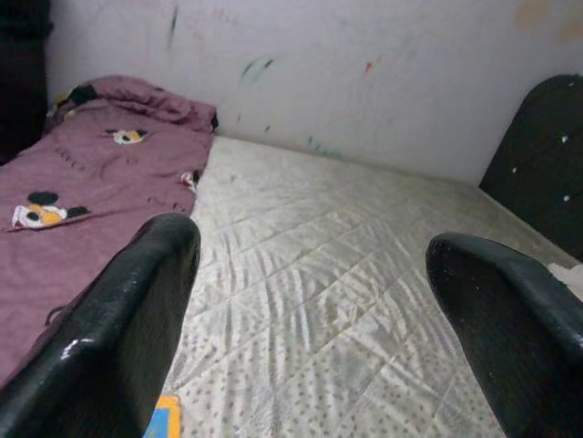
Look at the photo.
**camera to the surface at (x=397, y=188) distance pls
[centimeters] Roughly is fine.**
146 cm

**Estimate, in the real 3D scene, the distance from the surface at (x=167, y=350) to the surface at (x=166, y=132). [centimeters] Roughly is fine.**
126 cm

**Where along the depth axis is the surface at (x=204, y=390), counting from the camera? [centimeters] Roughly is fine.**
51 cm

**Can you tell if the surface at (x=167, y=350) is closer to the camera than the surface at (x=411, y=294)? Reply YES or NO.**
YES

**Check which of the surface at (x=166, y=132) and the surface at (x=441, y=284) is farther from the camera.**
the surface at (x=166, y=132)

